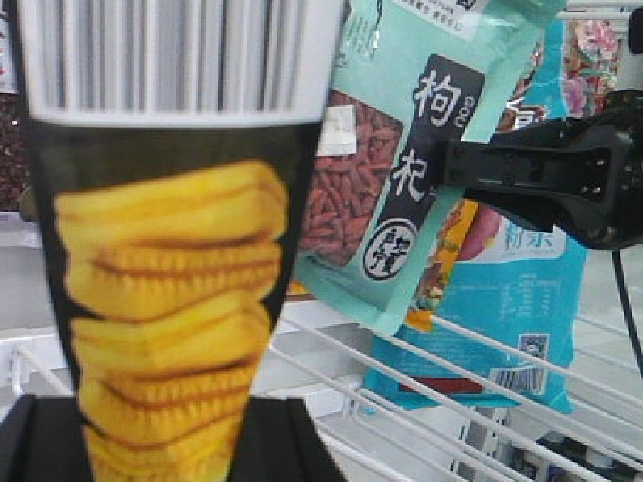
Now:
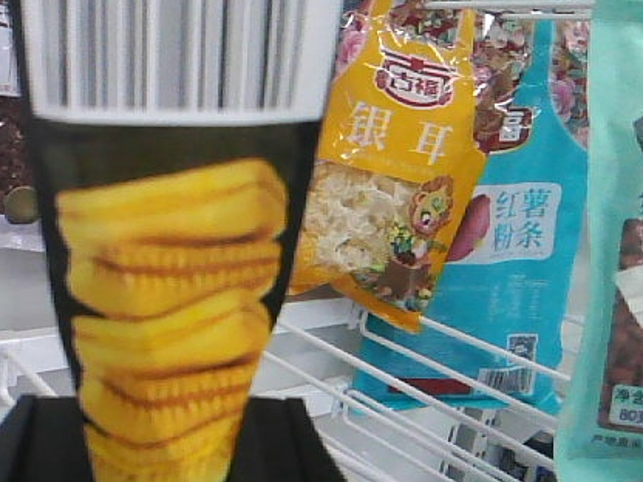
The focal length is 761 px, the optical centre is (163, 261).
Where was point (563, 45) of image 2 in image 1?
[574, 44]
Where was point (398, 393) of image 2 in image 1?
[409, 391]
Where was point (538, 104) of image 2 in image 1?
[549, 103]
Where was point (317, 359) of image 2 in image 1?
[329, 357]
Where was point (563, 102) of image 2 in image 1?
[574, 101]
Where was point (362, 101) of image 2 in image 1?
hidden
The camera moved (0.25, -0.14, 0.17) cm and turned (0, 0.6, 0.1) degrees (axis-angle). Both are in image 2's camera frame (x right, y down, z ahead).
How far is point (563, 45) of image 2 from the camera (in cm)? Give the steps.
Same point in image 1: (574, 44)
Lens distortion: small
With the camera's turn undone = (574, 44) rotated by (0, -0.6, -0.1) degrees = (563, 45)
Disparity in x = 563 - 563 = 0 px, too small to triangulate
Depth ≈ 65.5 cm
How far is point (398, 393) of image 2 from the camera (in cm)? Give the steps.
Same point in image 1: (409, 391)
Lens distortion: small
With the camera's turn undone = (409, 391) rotated by (0, -0.6, -0.1) degrees = (400, 390)
Disparity in y = 390 - 393 = -3 px, too small to triangulate
Depth ≈ 75.3 cm
